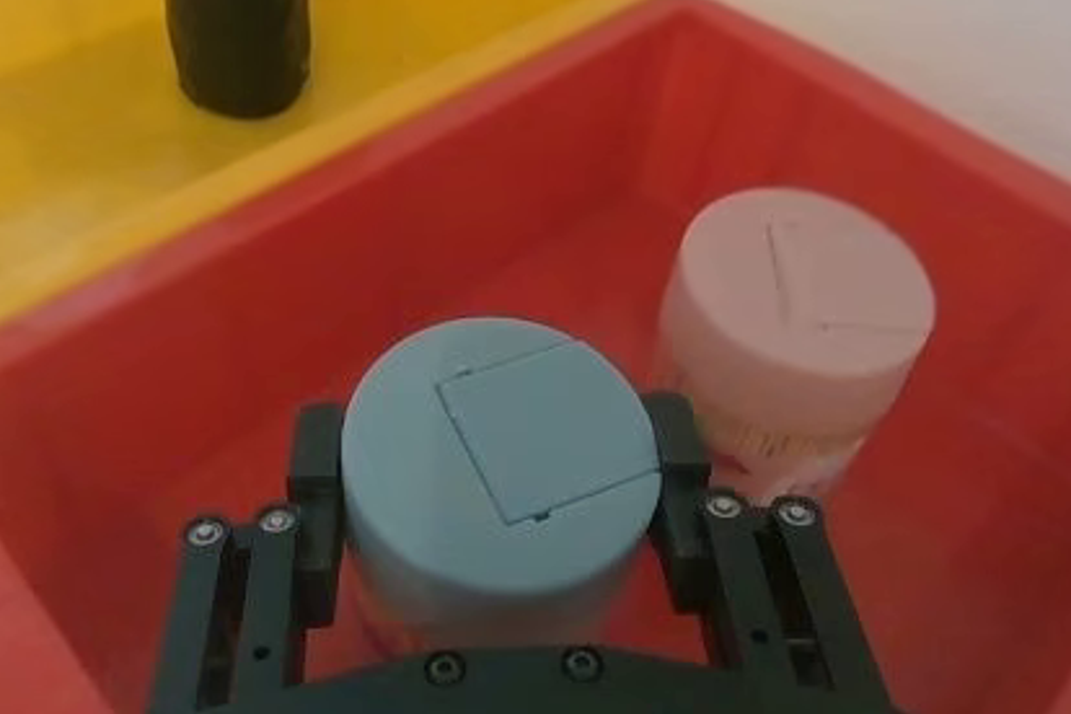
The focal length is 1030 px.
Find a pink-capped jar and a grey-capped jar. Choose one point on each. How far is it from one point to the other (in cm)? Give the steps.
Pink-capped jar: pixel (792, 311), depth: about 19.4 cm
Grey-capped jar: pixel (500, 454), depth: about 16.3 cm
Gap across the image: about 6.1 cm
Depth gap = 19.4 - 16.3 = 3.1 cm
Total distance = sqrt(gap across the image^2 + depth gap^2) = sqrt(6.1^2 + 3.1^2) = 6.8 cm
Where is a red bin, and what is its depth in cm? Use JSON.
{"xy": [86, 583], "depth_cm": 22.8}
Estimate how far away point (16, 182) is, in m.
0.321
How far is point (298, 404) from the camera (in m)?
0.266
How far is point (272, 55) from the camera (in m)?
0.336
